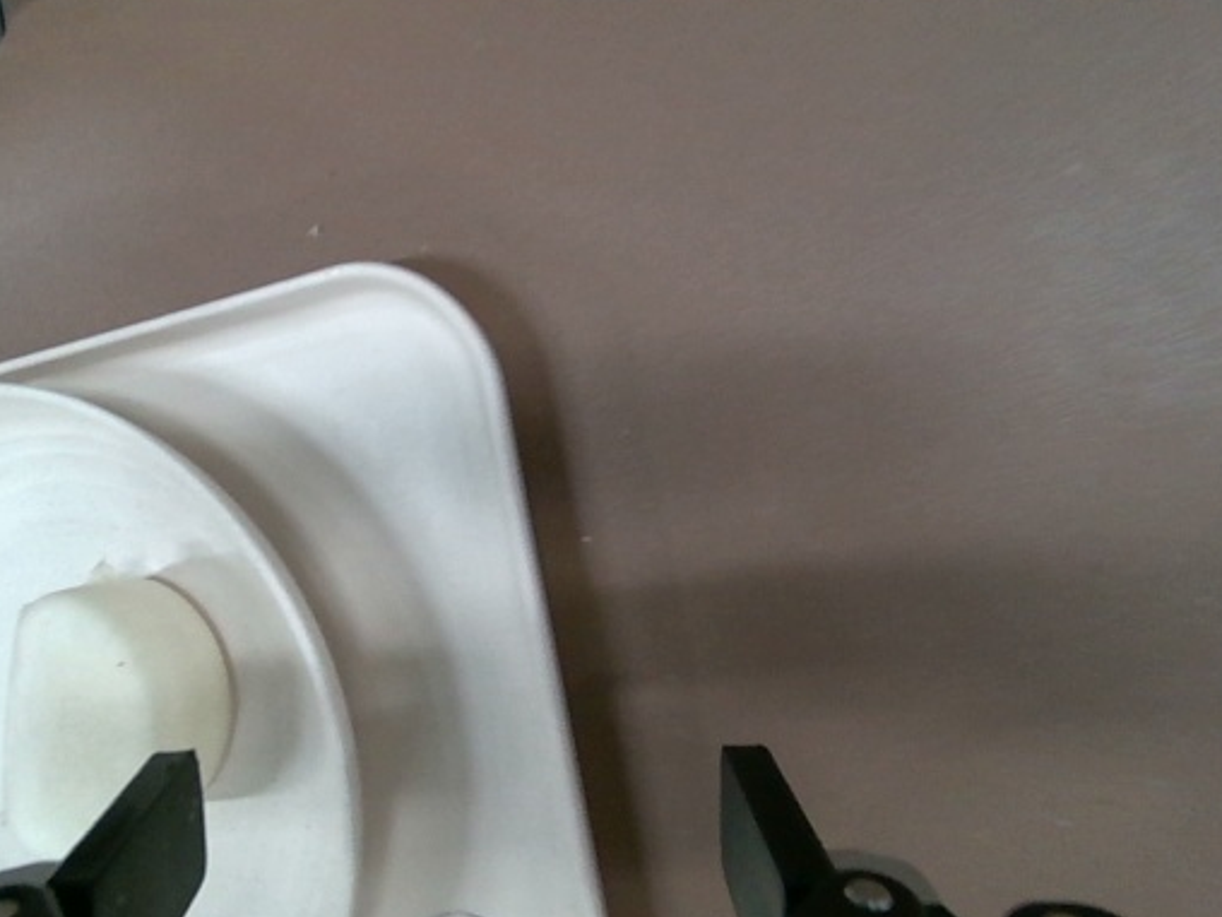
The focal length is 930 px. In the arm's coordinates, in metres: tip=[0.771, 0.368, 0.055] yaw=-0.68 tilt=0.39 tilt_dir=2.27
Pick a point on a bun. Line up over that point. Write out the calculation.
Bun: at (109, 691)
Going straight down, the gripper lands at: (553, 686)
Gap right in the picture ≈ -0.101 m
Gap up in the picture ≈ -0.003 m
Picture right, in the arm's axes = (cos(yaw), sin(yaw)) = (cos(-0.68), sin(-0.68)) = (0.778, -0.629)
Picture up, in the arm's axes = (-sin(yaw), cos(yaw)) = (0.629, 0.778)
Move = gap right * picture right + gap up * picture up = -0.101 * (0.778, -0.629) + (-0.003) * (0.629, 0.778) = (-0.080, 0.061) m
Goal = tip + move = (0.771, 0.368) + (-0.080, 0.061) = (0.691, 0.429) m
Distance to move = sqrt((-0.080)^2 + 0.061^2) = 0.101 m
Lined up before moving (within 0.02 m)? 0.101 >= 0.02, so no
